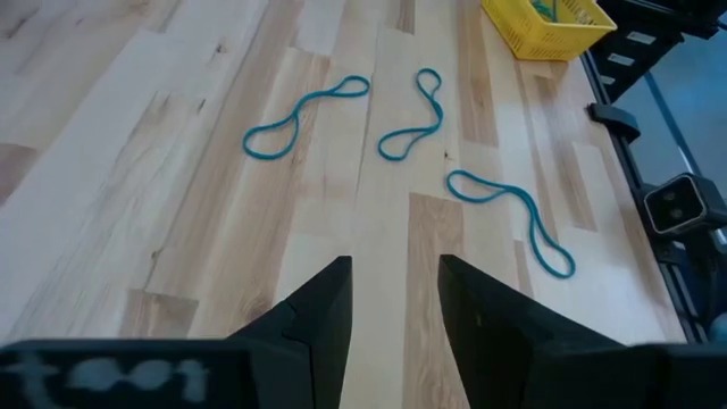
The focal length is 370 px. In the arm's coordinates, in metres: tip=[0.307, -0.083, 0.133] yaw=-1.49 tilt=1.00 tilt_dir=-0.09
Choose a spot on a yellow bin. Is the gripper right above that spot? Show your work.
Yellow bin: pixel (541, 40)
Going straight down, the gripper lands at: (324, 372)
Gap right in the picture ≈ 0.217 m
Gap up in the picture ≈ 0.353 m
Picture right, in the arm's axes = (cos(yaw), sin(yaw)) = (cos(-1.49), sin(-1.49)) = (0.081, -0.997)
Picture up, in the arm's axes = (-sin(yaw), cos(yaw)) = (0.997, 0.081)
Move = gap right × picture right + gap up × picture up = 0.217 × (0.081, -0.997) + 0.353 × (0.997, 0.081) = (0.370, -0.188) m
Target = tip + move = (0.307, -0.083) + (0.370, -0.188) = (0.677, -0.271) m
Distance to move = √(0.370² + (-0.188)²) = 0.415 m
Lined up (within 0.02 m)? 0.415 ≥ 0.02, so no
